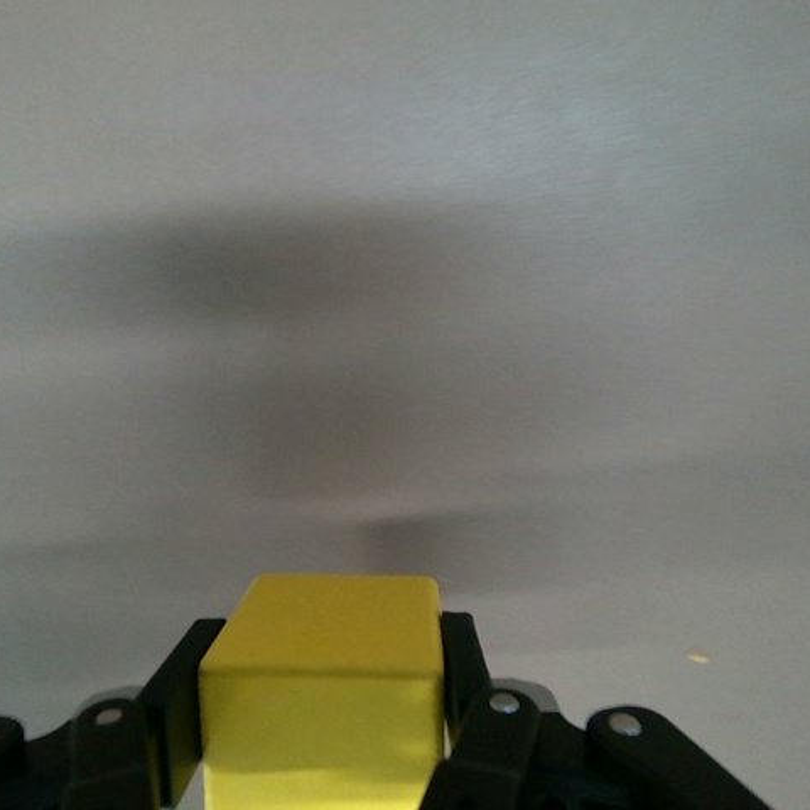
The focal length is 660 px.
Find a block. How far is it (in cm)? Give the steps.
Position in the image: (323, 675)
Opposite edges: (201, 691), (441, 691)
Size in pixels = 441 - 201 = 240 px
Real size: about 4.7 cm
Depth = focal length * real size / size in pixels = 660 * 4.7 / 240 = 12.9 cm
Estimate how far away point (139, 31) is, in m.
0.169
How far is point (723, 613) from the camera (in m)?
0.207
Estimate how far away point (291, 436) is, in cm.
19.8
